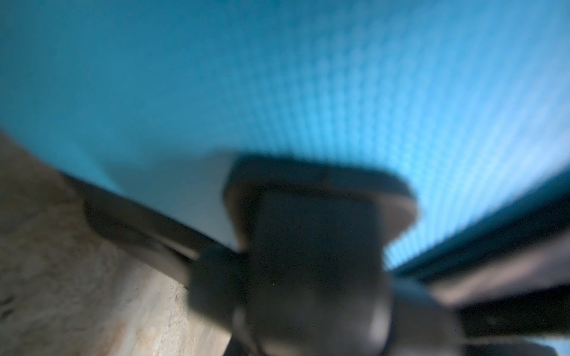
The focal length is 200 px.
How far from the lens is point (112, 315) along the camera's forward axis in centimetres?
7.7

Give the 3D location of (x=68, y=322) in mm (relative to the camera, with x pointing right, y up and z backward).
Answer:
(-63, -38, -60)

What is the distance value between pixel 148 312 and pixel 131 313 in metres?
0.012

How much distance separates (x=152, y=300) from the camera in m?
0.099

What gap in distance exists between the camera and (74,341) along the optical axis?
2.45 inches

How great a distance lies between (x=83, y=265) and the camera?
0.062m

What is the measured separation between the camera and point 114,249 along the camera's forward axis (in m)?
0.075

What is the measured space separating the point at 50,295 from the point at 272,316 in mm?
63

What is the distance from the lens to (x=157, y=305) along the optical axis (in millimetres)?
103

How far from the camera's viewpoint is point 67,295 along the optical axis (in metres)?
0.058

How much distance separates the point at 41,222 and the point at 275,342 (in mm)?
64

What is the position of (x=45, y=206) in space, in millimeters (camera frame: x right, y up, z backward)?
(-60, -4, -52)

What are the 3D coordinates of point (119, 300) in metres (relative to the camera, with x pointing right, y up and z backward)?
(-0.063, -0.042, -0.079)

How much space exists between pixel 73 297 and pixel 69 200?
0.028 metres

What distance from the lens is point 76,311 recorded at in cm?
6.2

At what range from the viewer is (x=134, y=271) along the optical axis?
3.36 inches

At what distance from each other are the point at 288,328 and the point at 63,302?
0.221 feet

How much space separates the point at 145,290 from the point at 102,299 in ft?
0.078
